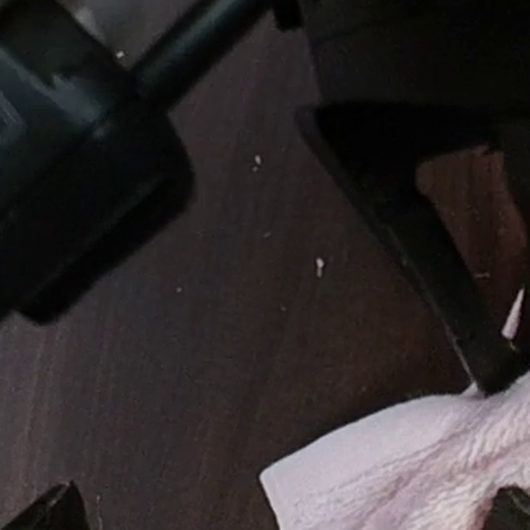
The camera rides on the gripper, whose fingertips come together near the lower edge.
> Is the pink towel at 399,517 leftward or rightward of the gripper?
Right.
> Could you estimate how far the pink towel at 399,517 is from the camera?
10.5 centimeters.
